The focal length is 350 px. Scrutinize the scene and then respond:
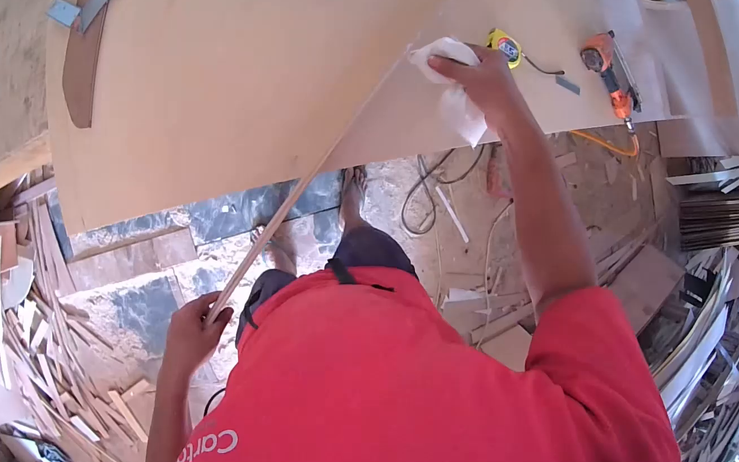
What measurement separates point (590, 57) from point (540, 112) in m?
0.214

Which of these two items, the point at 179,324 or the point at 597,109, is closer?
the point at 179,324

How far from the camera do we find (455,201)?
61.63 inches

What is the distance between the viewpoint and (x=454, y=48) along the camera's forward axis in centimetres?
38.4

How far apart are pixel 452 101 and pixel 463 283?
1.350 m

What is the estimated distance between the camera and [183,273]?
4.268ft

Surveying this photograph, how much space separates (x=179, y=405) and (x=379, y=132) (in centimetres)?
49.3

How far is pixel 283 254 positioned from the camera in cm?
137.3

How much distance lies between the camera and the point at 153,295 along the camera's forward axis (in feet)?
4.211

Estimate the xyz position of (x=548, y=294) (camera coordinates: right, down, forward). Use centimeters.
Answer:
(22.1, 8.0, 38.2)

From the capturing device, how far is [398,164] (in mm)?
1464

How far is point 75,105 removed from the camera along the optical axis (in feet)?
1.246

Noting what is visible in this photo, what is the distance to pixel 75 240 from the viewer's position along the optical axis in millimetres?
1154

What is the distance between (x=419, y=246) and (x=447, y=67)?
118.7 cm

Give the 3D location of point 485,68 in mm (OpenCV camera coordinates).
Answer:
(149, -200, 381)

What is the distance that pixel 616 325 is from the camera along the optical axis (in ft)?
0.882

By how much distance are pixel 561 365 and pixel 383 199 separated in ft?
4.127

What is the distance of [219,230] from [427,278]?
95.2 cm

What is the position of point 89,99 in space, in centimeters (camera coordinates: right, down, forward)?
(-44.4, -20.8, 38.6)
